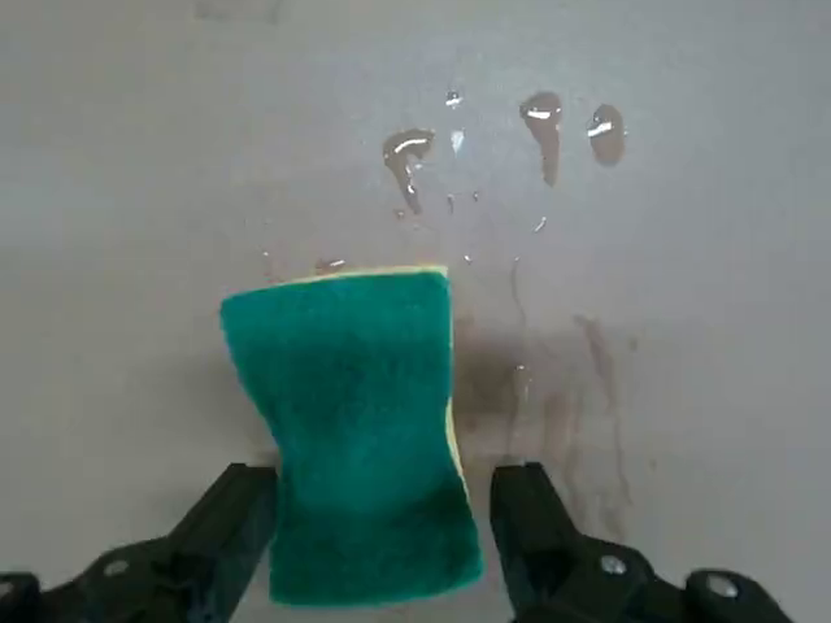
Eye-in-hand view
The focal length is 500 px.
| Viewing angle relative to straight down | 7° |
